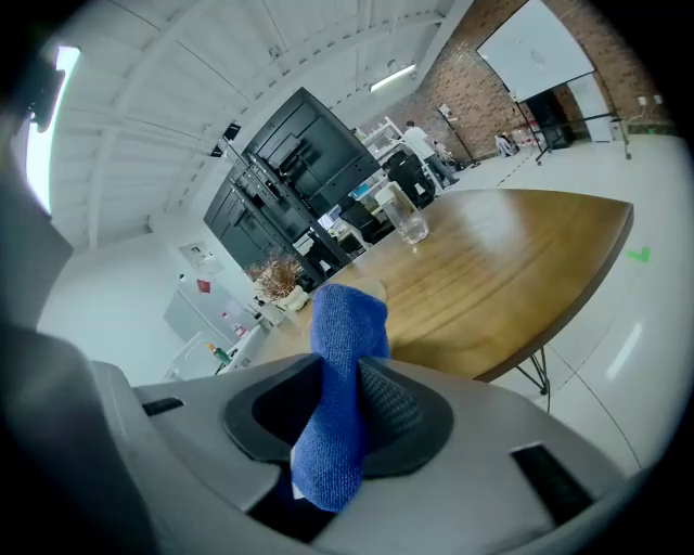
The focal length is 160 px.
Input: Out of the spot at pixel column 355, row 149 and the spot at pixel column 356, row 265, which is closer in?
1. the spot at pixel column 355, row 149
2. the spot at pixel column 356, row 265
Output: 2
Input: If you stretched a string from the spot at pixel column 308, row 142 straight to the spot at pixel column 339, row 230, how long would it be?
1. 1.07 m
2. 1.94 m
Output: 2
Input: What's the depth of the spot at pixel column 248, row 318 in this frame?
1. 2.70 m
2. 1.77 m
Output: 2
Input: Estimate depth: the spot at pixel column 339, row 230.
1. 2.68 m
2. 1.37 m
3. 0.36 m
4. 0.70 m
Output: 1
Input: 1.3 m — is the spot at pixel column 239, row 328 closer than that to the camera?
1. No
2. Yes
Output: 2
Input: Compute the depth difference, the spot at pixel column 418, row 162 minus the spot at pixel column 308, row 142.
1. 0.72 m
2. 1.19 m
Output: 2
